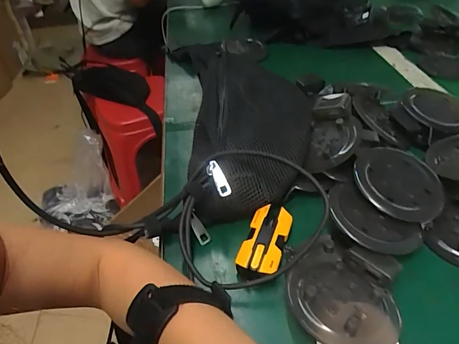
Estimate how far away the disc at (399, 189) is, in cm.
35.7
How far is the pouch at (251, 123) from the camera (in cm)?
43.4
